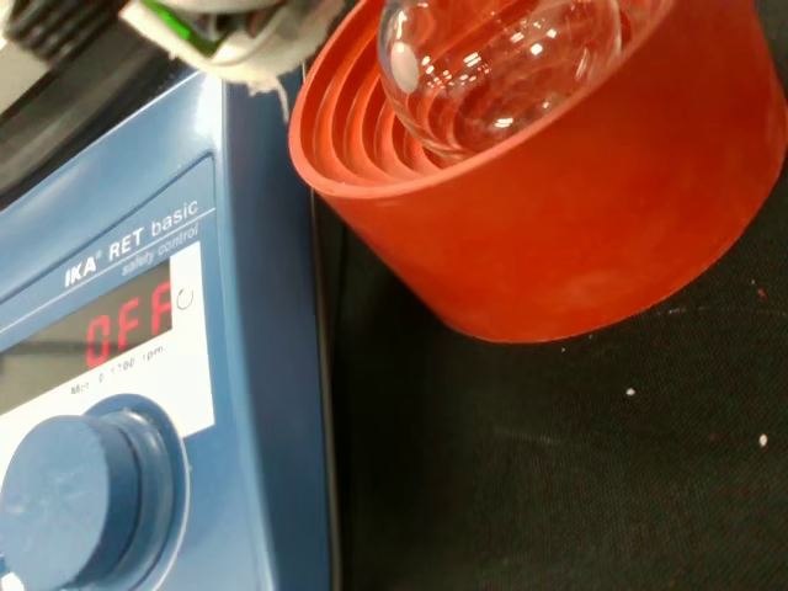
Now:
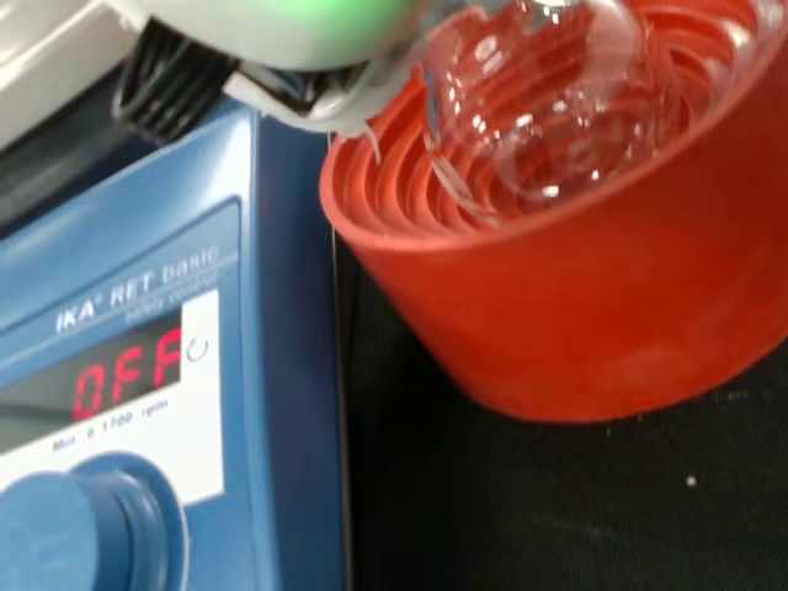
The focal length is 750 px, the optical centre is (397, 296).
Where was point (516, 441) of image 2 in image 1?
[484, 362]
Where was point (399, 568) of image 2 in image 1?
[382, 478]
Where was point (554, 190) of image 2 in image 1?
[509, 122]
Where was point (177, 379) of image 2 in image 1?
[170, 327]
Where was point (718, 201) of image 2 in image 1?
[640, 137]
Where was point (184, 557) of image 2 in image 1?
[185, 481]
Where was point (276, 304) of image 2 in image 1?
[252, 254]
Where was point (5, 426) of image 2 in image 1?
[30, 374]
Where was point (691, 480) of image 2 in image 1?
[630, 391]
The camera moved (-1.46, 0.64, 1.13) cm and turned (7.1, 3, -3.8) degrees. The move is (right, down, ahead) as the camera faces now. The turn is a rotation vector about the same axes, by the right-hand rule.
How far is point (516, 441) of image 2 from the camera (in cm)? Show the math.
Same point in image 1: (484, 362)
Lens distortion: small
Without the rotation = (484, 362) rotated by (-7.1, -3, 3.8) degrees = (438, 461)
Shift in x = 438 − 516 = -78 px
Pixels from centre = 438 − 397 = 41 px
Depth = (focal length × move right − pixels from centre × move ahead) / shift = (750 × (-1.46) − 41 × 1.13) / (-78) = (-1095 − 46.33) / (-78) = -1141.33 / (-78) = 14.6 cm
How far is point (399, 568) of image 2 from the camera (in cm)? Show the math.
Same point in image 1: (382, 478)
Lens distortion: small
Without the rotation = (382, 478) rotated by (-7.1, -3, 3.8) degrees = (326, 578)
Shift in x = 326 − 399 = -73 px
Pixels from centre = 326 − 397 = -71 px
Depth = (focal length × move right − pixels from centre × move ahead) / shift = (750 × (-1.46) − (-71) × 1.13) / (-73) = (-1095 − (-80.23)) / (-73) = -1014.77 / (-73) = 13.9 cm
